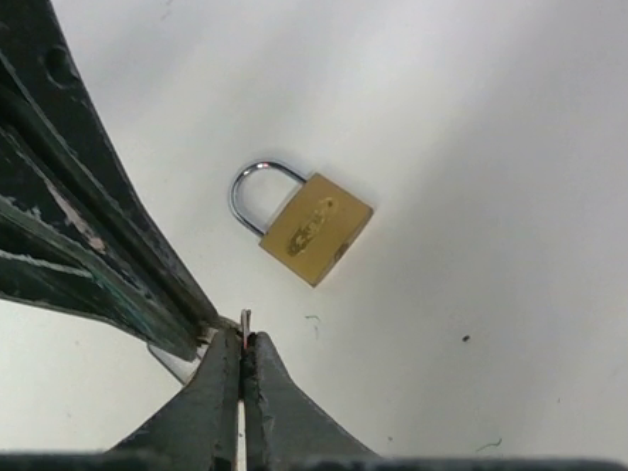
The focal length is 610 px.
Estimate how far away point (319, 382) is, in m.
0.408
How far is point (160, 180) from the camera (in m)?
0.484
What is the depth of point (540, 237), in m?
0.396
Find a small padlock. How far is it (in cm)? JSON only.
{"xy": [308, 237], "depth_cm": 42.6}
